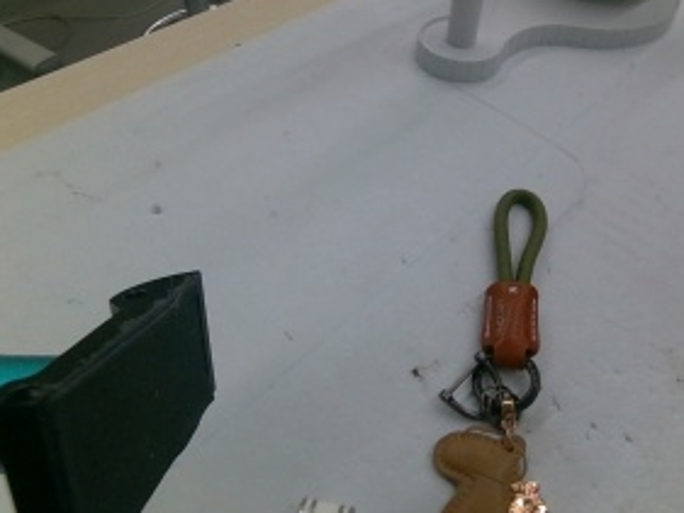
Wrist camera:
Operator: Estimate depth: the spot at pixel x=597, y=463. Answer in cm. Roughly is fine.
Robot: The spot at pixel x=597, y=463 lies at roughly 19 cm from the camera.
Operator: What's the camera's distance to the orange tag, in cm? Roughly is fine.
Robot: The orange tag is at a depth of 22 cm.
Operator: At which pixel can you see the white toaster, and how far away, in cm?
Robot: There isn't a white toaster in this view.
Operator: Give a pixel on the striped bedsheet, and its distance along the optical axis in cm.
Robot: I'd need a view that shows the striped bedsheet, and this one doesn't.
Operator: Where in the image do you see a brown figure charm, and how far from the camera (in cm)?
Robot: x=485, y=492, 18 cm
